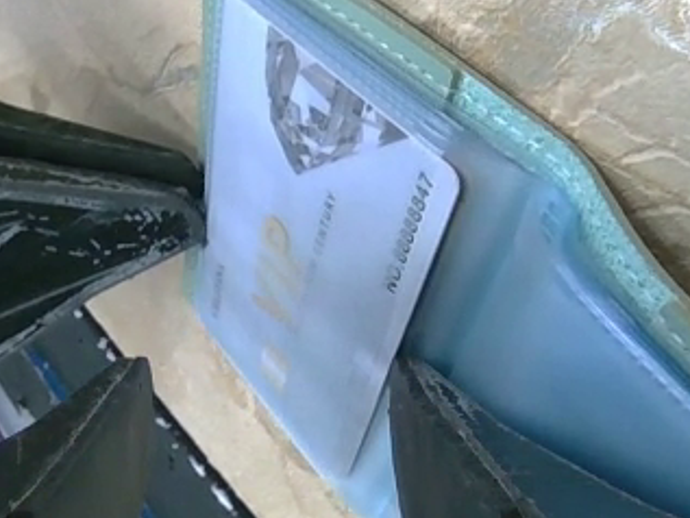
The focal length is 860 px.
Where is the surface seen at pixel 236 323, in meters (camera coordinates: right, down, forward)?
(-0.024, 0.014, 0.186)

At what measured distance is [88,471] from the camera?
9.8 centimetres

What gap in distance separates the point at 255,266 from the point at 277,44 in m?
0.05

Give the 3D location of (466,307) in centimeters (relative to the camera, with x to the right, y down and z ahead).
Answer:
(1.8, 0.7, 13.1)

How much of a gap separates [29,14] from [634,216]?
0.645 feet

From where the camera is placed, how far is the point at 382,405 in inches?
6.15

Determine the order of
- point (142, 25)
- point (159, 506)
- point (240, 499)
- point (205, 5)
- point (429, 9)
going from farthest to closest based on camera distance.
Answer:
point (159, 506)
point (240, 499)
point (142, 25)
point (205, 5)
point (429, 9)

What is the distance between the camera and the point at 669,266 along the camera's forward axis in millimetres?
108

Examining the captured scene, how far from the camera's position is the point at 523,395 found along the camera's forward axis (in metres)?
0.13

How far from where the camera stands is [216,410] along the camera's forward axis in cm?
23.5

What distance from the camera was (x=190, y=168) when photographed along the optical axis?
18.2 cm

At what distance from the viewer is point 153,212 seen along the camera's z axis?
174 millimetres

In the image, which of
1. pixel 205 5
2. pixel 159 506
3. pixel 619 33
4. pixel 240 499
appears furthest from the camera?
pixel 159 506

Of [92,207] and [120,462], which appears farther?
[92,207]

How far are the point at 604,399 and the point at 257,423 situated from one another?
121 mm

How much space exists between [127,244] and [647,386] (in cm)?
11.2

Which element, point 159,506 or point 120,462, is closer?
point 120,462

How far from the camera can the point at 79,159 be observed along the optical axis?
173 mm

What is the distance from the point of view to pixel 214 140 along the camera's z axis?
0.529ft

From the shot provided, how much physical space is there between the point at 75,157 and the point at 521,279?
3.87 inches

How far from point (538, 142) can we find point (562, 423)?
1.52 inches

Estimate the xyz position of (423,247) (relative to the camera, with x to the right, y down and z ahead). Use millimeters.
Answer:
(11, -2, 130)

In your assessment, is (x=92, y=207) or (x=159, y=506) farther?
(x=159, y=506)
